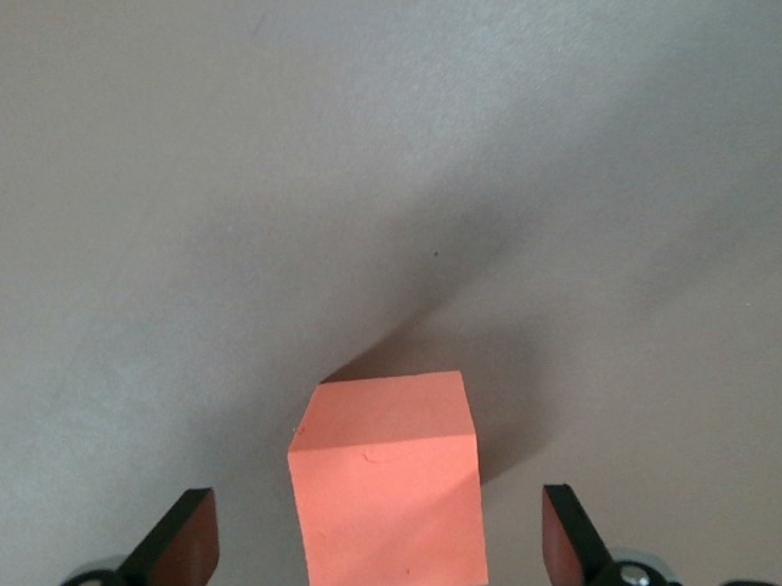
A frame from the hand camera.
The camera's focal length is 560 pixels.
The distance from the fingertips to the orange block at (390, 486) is 0.3 cm.
